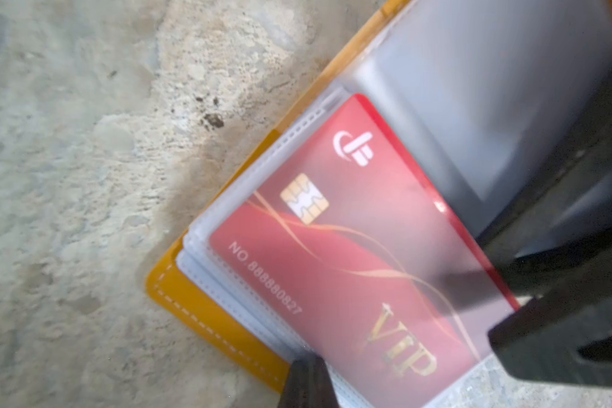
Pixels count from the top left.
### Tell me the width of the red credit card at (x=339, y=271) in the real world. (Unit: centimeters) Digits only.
5.3

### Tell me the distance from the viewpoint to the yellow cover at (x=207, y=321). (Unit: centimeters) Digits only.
8.7

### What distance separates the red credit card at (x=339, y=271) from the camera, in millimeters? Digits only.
82

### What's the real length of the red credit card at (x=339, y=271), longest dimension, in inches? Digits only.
3.3

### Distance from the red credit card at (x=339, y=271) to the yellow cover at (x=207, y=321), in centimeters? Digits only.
4.0

